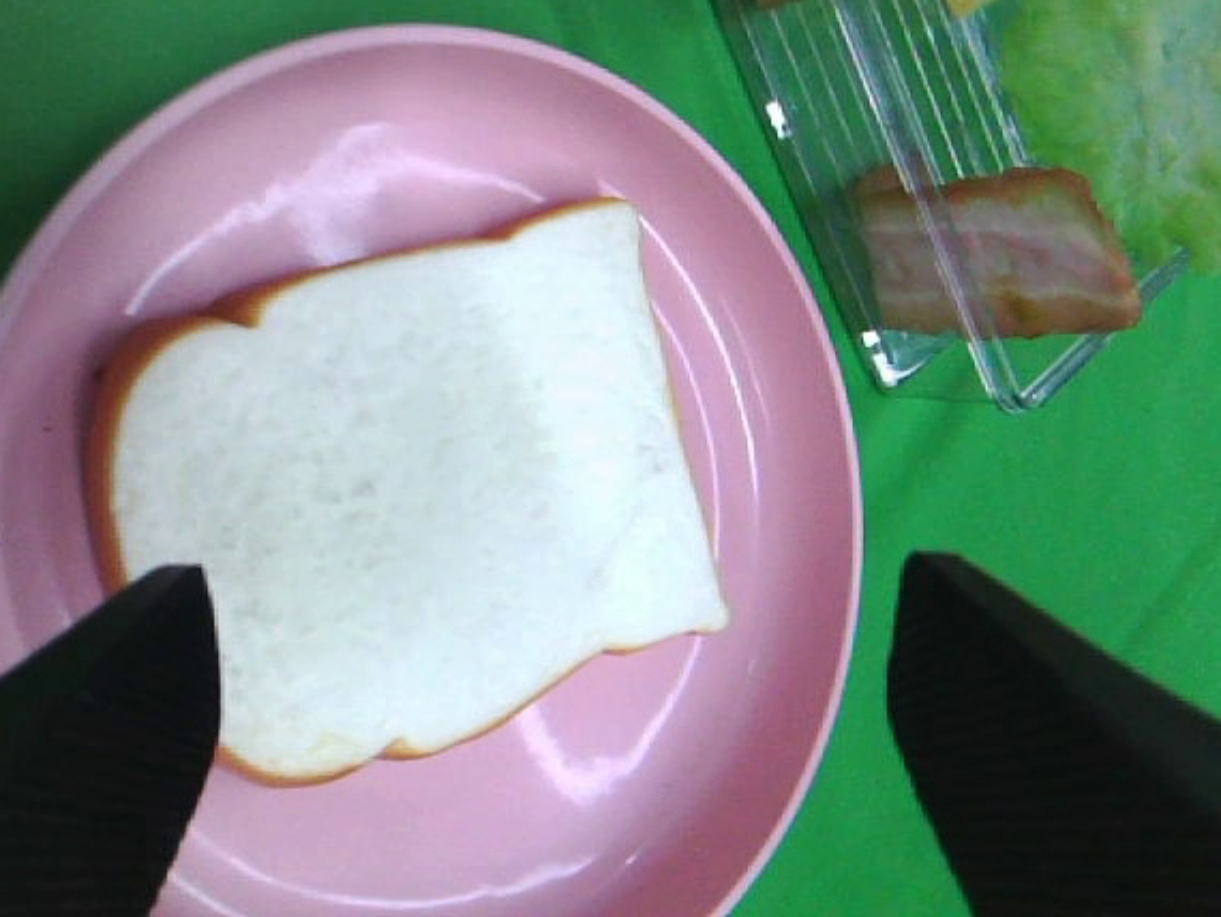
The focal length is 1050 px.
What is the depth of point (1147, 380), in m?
0.41
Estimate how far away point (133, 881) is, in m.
0.10
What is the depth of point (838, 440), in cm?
27.8
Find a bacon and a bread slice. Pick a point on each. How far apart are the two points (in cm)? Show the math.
Bacon: pixel (1044, 258), depth ≈ 25.8 cm
Bread slice: pixel (416, 465), depth ≈ 21.9 cm
Offset across the image ≈ 15.5 cm
Depth offset = 25.8 − 21.9 = 3.9 cm
Distance = √(offset across the image² + depth offset²) = √(15.5² + 3.9²) = 16.0 cm
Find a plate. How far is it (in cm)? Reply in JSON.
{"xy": [639, 793], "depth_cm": 26.2}
